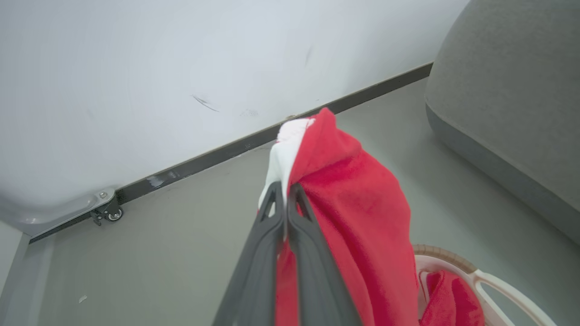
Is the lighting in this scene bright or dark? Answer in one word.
Bright

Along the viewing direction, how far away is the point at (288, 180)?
Approx. 0.095 m.

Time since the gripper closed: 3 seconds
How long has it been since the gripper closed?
It has been 3 seconds since the gripper closed.

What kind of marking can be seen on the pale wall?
Small dark scuff marks

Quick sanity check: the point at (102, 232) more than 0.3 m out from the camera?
Yes.

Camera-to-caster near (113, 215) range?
Approx. 0.528 m.

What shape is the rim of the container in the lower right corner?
The rim is curved and looks round.

